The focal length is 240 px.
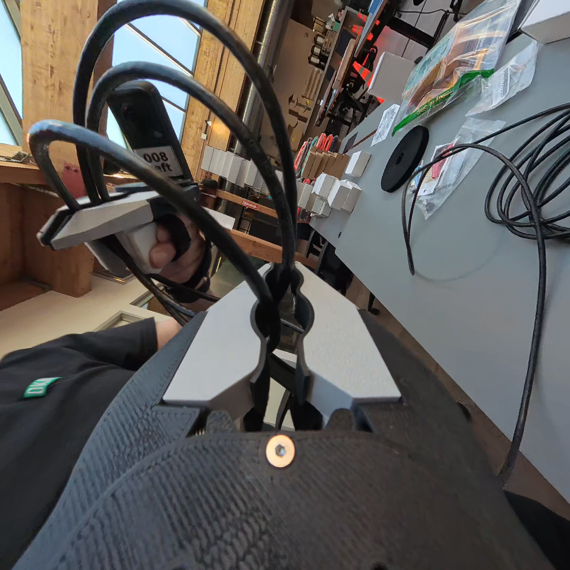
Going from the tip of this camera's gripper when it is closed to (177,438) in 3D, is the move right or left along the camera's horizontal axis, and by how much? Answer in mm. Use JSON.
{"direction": "left", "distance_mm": 24}

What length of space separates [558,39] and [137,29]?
7.093 meters

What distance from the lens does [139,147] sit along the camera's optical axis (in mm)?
237

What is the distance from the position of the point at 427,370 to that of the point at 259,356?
51mm

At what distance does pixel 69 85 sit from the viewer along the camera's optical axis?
203.9 cm

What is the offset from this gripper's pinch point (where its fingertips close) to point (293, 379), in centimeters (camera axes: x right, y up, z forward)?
(2.8, -31.7, 61.7)

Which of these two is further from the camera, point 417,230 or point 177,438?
point 417,230

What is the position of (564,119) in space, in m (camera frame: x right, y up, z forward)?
(0.350, 0.207, 0.300)

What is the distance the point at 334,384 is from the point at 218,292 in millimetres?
4383

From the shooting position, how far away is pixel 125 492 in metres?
0.045

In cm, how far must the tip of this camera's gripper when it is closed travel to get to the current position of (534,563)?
13.5

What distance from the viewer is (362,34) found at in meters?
2.561

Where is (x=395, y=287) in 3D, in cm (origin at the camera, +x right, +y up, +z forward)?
(26.4, -0.6, 57.0)

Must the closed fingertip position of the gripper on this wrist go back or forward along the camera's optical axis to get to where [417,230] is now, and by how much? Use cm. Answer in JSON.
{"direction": "forward", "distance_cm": 41.2}

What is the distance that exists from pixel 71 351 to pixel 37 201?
302.1 centimetres

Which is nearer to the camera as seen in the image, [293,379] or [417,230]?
[417,230]

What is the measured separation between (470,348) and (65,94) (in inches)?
128.32

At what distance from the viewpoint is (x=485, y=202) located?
1.302ft

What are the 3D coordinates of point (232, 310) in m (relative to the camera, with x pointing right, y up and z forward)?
(-0.021, -0.010, 0.096)

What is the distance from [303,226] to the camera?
2.902 metres

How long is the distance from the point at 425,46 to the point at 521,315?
3832mm

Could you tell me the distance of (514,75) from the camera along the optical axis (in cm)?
42.4

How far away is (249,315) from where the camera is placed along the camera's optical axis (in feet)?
0.308

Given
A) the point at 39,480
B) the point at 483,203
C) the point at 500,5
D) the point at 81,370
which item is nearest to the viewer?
the point at 39,480

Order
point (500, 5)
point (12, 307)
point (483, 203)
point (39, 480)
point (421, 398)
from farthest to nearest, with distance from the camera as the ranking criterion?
point (12, 307) > point (500, 5) > point (483, 203) > point (39, 480) > point (421, 398)

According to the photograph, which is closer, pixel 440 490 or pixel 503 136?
pixel 440 490

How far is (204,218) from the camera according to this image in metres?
0.077
